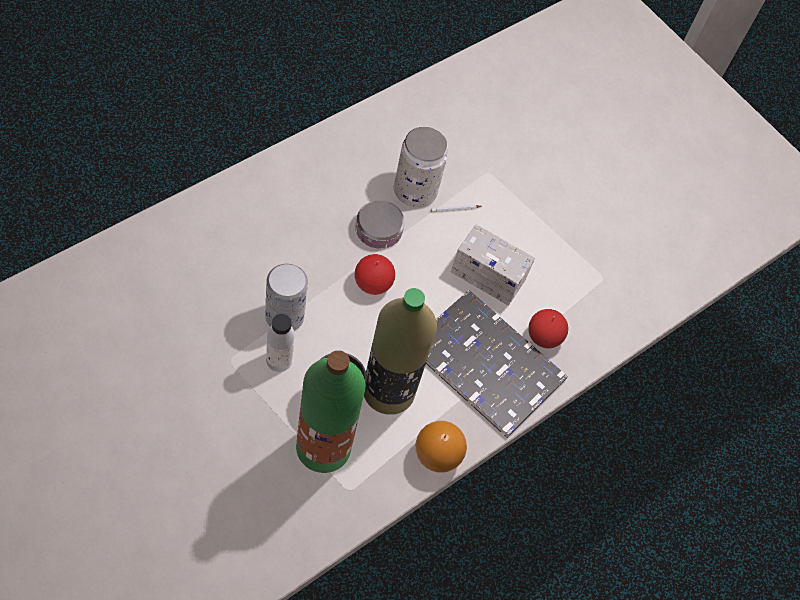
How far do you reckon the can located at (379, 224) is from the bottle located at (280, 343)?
Roughly 0.33 m.
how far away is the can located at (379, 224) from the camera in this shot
Roughly 1.93 m.
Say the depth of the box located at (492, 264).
Roughly 1.87 m.
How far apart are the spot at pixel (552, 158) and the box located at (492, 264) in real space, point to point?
Roughly 0.34 m.
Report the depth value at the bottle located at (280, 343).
Roughly 1.72 m.
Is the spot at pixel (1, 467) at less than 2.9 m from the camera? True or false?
True.
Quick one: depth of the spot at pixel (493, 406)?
Roughly 1.81 m.
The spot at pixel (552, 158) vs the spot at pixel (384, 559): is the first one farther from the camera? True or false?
False.
